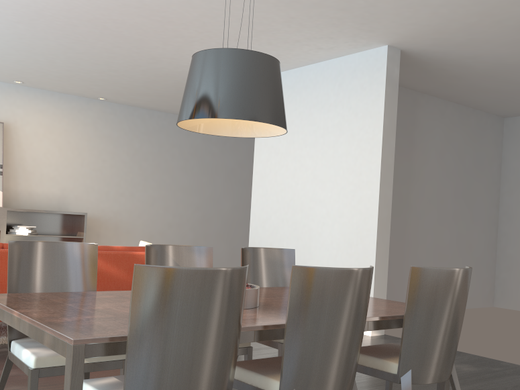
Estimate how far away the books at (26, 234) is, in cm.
921.8
